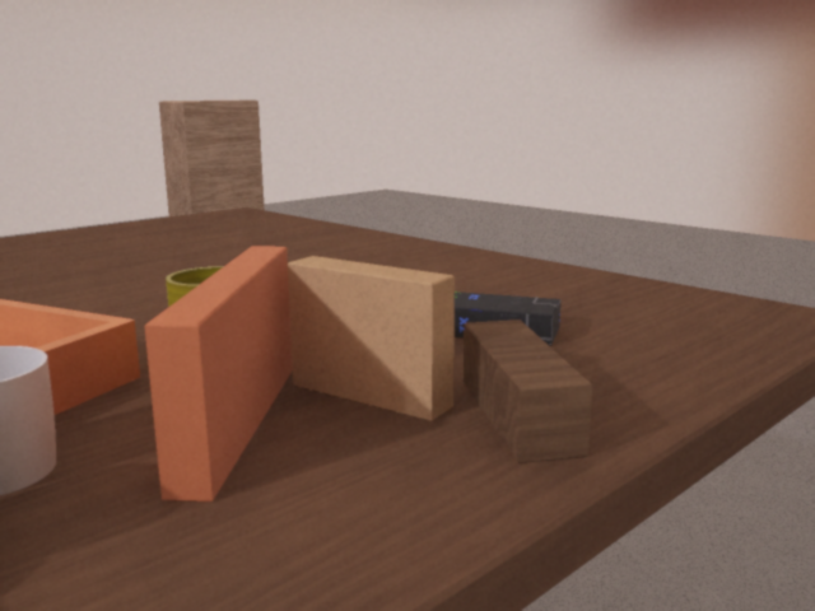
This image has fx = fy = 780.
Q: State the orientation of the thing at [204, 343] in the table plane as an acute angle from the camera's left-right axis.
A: About 86 deg
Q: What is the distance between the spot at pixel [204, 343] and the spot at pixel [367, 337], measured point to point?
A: About 11.4 cm
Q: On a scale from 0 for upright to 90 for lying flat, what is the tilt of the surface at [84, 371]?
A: About 0 deg
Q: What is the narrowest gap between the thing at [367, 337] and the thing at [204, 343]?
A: About 0.5 cm
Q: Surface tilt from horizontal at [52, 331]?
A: About 90 deg
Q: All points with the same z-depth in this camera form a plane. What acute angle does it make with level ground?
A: About 75 deg
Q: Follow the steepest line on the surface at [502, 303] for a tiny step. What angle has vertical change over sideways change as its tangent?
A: About 0 deg
